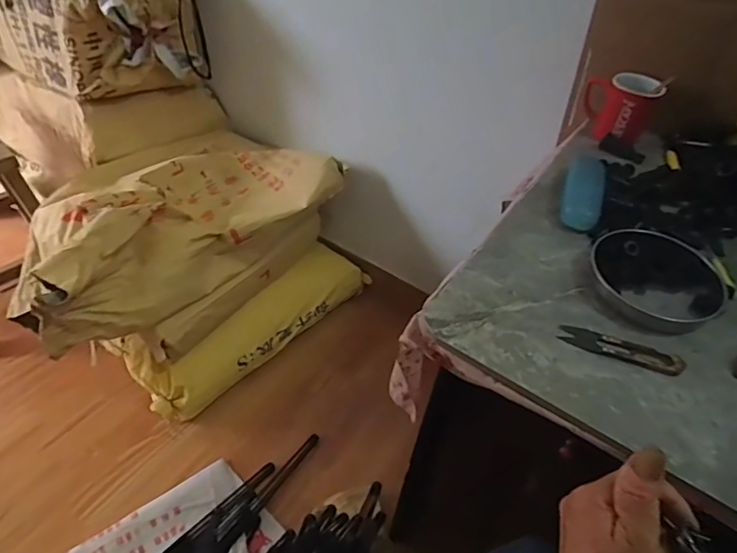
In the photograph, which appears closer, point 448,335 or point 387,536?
point 448,335

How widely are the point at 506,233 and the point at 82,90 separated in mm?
1115

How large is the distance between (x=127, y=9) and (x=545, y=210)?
1056 millimetres

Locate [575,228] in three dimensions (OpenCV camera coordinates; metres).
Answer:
(0.270, -0.062, 0.669)

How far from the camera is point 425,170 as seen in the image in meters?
1.391

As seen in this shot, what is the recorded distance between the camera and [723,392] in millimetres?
514

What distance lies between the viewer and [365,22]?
138.7cm

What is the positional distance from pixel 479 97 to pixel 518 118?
13.6 cm

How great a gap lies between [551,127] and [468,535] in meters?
0.779

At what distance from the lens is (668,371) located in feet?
1.695

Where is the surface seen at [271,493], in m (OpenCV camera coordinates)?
(-0.224, 0.498, 1.182)

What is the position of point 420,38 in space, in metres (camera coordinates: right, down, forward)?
(0.129, -0.588, 1.270)

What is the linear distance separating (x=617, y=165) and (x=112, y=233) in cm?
87.5

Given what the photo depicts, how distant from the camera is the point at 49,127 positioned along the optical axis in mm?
1438

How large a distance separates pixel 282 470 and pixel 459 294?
0.840 metres

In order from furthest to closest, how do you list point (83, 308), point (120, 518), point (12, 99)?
point (12, 99)
point (120, 518)
point (83, 308)

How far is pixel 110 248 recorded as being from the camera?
952mm

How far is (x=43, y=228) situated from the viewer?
1.036 m

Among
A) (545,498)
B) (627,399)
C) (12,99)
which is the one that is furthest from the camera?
(12,99)

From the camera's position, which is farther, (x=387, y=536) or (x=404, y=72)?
(x=404, y=72)

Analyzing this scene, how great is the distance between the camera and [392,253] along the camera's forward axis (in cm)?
154.3

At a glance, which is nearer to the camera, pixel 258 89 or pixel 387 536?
pixel 387 536

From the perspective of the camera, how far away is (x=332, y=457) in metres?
1.272
